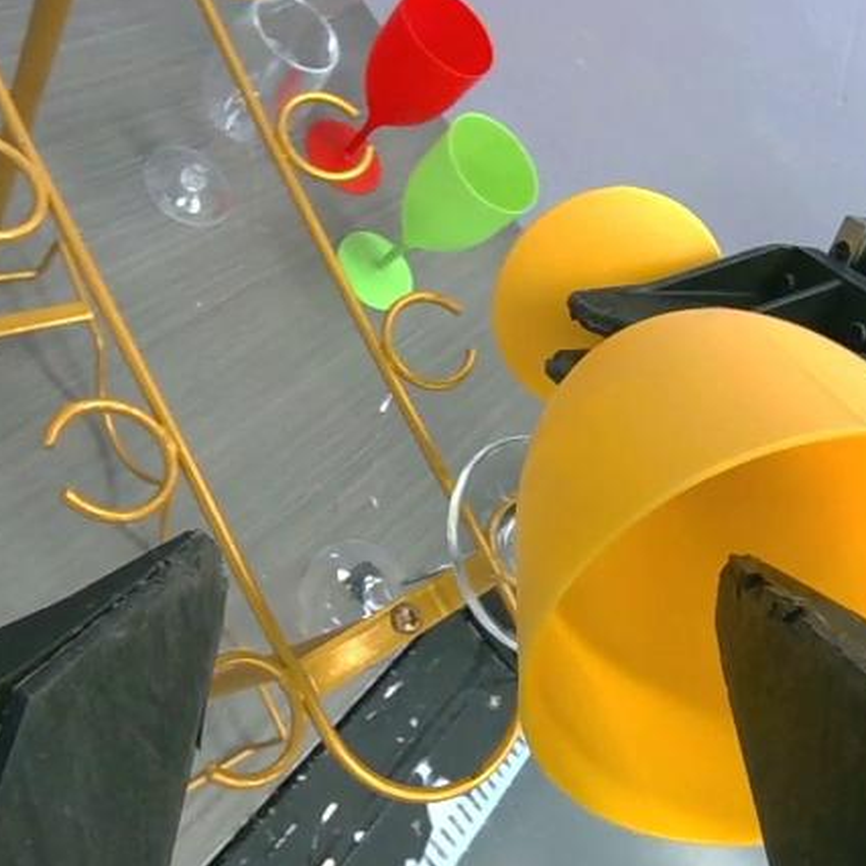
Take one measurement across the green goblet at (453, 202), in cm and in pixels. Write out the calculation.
Actual span: about 18.7 cm
Edges: (358, 297), (518, 138)
Span in pixels = sqrt((518 - 358)^2 + (297 - 138)^2) = 226 px
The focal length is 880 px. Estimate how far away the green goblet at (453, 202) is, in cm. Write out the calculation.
Distance from the camera = focal length * actual span / span in pixels = 880 * 18.7 / 226 = 72.8 cm
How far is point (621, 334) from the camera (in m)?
0.168
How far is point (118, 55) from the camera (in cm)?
66.6
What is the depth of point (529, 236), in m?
0.257
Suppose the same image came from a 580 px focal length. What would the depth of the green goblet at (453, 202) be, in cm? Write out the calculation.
Distance from the camera = focal length * actual span / span in pixels = 580 * 18.7 / 226 = 48.0 cm
